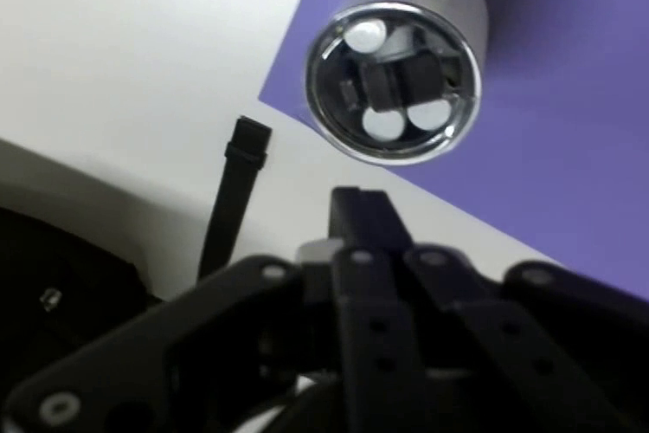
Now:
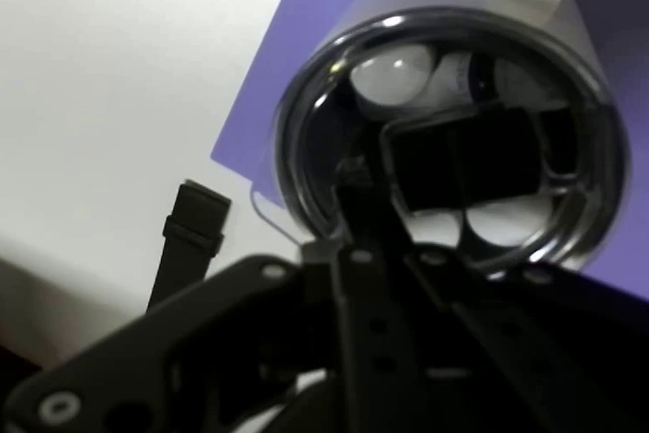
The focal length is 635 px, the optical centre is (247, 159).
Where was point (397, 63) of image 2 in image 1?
[369, 29]
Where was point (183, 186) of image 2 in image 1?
[239, 120]
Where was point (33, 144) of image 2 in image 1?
[132, 95]
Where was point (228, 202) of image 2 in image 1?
[269, 130]
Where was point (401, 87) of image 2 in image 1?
[371, 42]
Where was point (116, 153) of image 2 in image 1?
[191, 99]
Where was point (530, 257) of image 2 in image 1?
[439, 134]
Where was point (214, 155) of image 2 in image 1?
[260, 97]
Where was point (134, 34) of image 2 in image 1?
[205, 16]
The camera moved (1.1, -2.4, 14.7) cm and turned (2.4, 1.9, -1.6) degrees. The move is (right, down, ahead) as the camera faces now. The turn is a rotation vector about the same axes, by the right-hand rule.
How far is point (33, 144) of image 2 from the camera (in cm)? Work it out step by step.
Same point in image 1: (132, 95)
Lens distortion: small
Corrected for the turn = (132, 95) rotated by (-2.4, -1.9, 1.6) degrees = (112, 118)
Disparity in x = 112 - 33 = 79 px
Pixels from centre = 112 - 247 = -135 px
Depth = (focal length * move right - pixels from centre * move ahead) / disparity = (635 * 1.1 - (-135) * 14.7) / 79 = (698.5 - (-1984.5)) / 79 = 2683 / 79 = 34.0 cm
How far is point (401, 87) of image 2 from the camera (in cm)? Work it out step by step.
Same point in image 1: (371, 42)
Lens distortion: small
Corrected for the turn = (371, 42) rotated by (-2.4, -1.9, 1.6) degrees = (351, 73)
Disparity in x = 351 - 401 = -50 px
Pixels from centre = 351 - 247 = 104 px
Depth = (focal length * move right - pixels from centre * move ahead) / disparity = (635 * 1.1 - 104 * 14.7) / (-50) = (698.5 - 1528.8) / (-50) = -830.3 / (-50) = 16.6 cm
